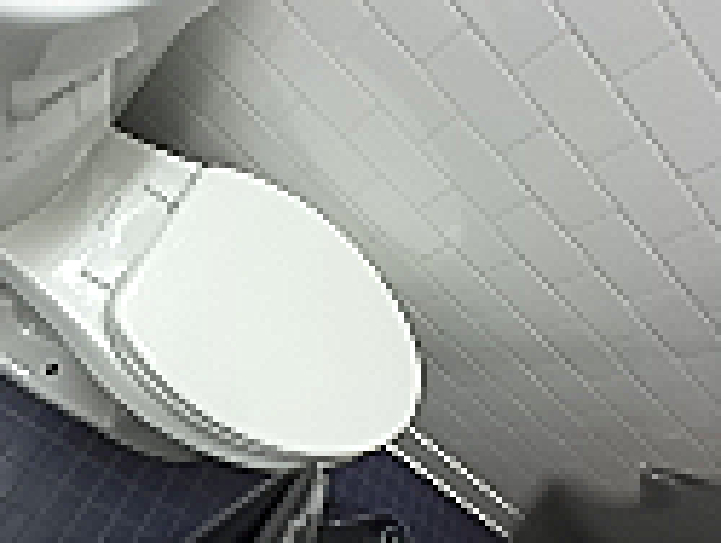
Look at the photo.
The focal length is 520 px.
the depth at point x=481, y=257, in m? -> 0.799 meters
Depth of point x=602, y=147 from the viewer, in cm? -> 61.5 centimeters
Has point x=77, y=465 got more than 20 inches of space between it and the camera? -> Yep
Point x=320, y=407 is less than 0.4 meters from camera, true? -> Nope
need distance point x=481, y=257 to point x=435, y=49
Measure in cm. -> 32.2 centimeters
